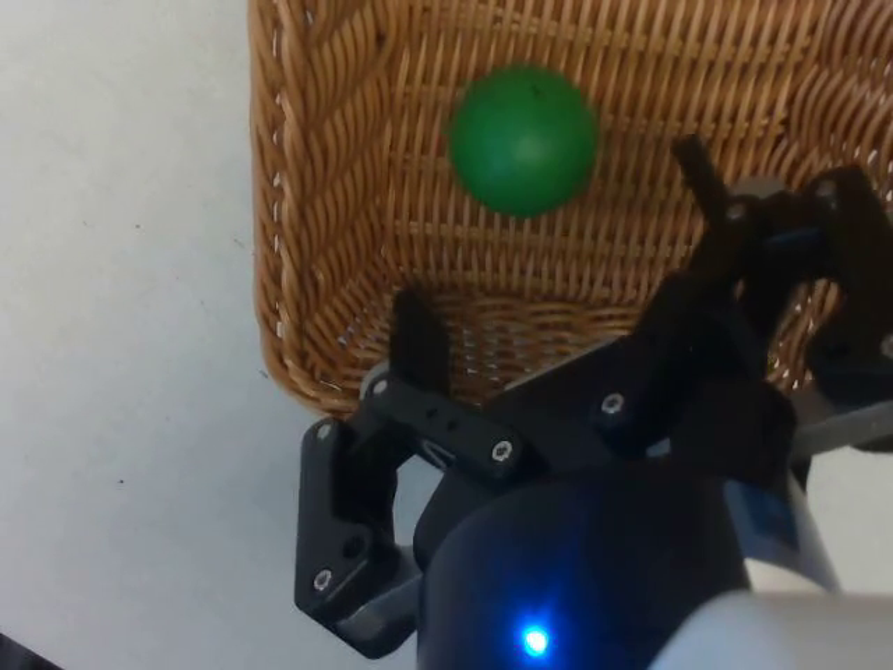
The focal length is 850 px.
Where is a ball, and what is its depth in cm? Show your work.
Location: (525, 141)
Endpoints: (487, 74), (557, 206)
Apparent span = √((557 - 487)² + (206 - 74)²) = 149 px
True span ≈ 4.5 cm
Distance from the camera = focal length × true span / apparent span = 850 × 4.5 / 149 = 25.7 cm
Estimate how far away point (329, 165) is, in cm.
25.7
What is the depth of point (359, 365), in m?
0.30
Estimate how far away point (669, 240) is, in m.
0.30
